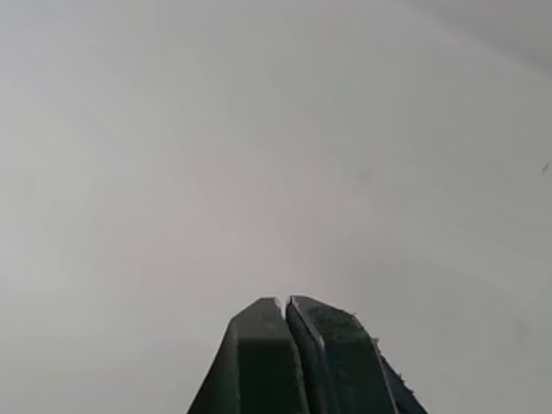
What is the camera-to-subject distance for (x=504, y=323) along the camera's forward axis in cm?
13.4

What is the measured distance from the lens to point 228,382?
70 millimetres

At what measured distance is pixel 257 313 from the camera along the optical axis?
0.08m

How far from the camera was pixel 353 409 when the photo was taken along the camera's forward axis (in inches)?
2.57

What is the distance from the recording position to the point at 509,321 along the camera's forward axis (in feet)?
0.44
